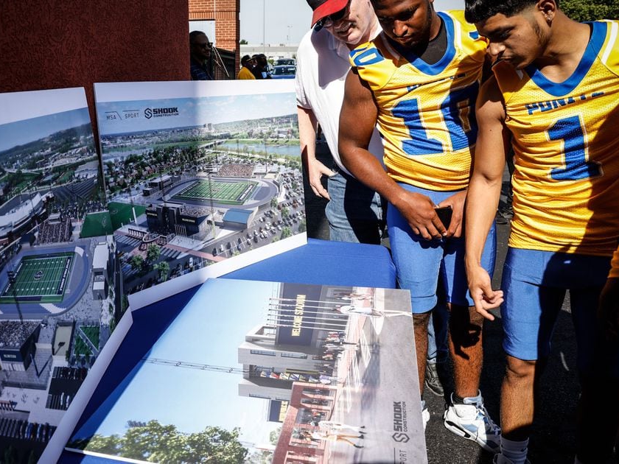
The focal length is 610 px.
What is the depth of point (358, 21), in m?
1.951
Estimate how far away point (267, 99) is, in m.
1.859
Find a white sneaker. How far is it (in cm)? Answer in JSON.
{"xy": [473, 423], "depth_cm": 203.1}
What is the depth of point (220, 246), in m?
1.724
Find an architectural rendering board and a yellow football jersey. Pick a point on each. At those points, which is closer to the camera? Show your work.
Architectural rendering board: pixel (197, 180), depth ≈ 166.6 cm
Yellow football jersey: pixel (576, 146), depth ≈ 148.8 cm
Depths: 148.8 < 166.6
Answer: yellow football jersey
